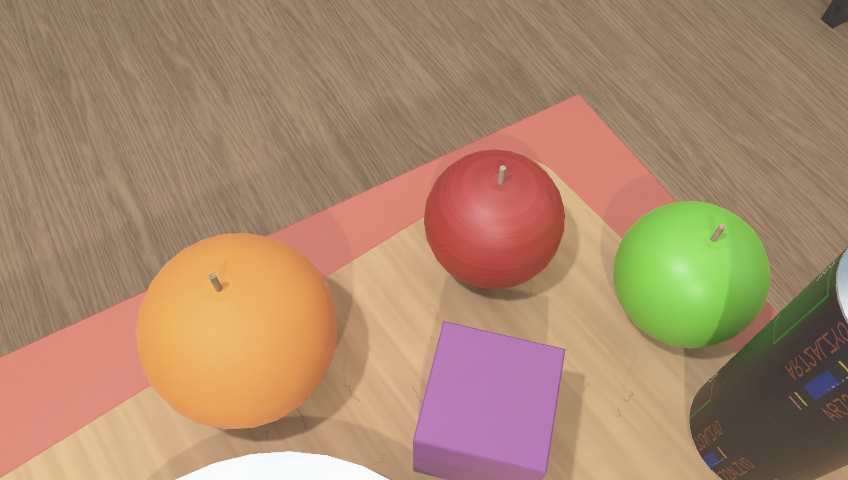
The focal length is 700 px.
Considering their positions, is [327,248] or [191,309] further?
[327,248]

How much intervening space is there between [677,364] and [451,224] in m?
0.124

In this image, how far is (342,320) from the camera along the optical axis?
333 millimetres

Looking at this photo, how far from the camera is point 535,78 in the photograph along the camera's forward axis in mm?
1333

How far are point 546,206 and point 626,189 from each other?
9.3 centimetres

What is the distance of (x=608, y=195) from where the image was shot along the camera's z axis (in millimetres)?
375

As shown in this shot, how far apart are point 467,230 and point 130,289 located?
36.71 inches

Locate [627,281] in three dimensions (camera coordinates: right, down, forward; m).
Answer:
(0.088, 0.018, 0.303)

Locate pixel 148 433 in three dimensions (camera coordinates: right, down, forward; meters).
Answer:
(-0.119, 0.084, 0.305)

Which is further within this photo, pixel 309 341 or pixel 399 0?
pixel 399 0

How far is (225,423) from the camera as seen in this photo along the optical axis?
10.59 inches

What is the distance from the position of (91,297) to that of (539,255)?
38.16 inches

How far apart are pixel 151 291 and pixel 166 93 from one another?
1138 millimetres

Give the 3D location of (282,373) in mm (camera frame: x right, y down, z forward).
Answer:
(-52, 50, 261)

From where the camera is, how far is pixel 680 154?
1243 mm

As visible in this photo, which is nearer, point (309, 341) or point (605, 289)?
point (309, 341)

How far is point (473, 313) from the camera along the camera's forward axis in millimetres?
336

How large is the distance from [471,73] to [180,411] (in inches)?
45.26

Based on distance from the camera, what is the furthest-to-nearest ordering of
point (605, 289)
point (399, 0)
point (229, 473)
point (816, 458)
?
point (399, 0) > point (605, 289) > point (229, 473) > point (816, 458)

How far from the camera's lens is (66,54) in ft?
4.442

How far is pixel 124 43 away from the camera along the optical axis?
1370 mm

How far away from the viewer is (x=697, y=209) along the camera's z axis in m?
0.300

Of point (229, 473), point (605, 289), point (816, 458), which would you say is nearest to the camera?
point (816, 458)
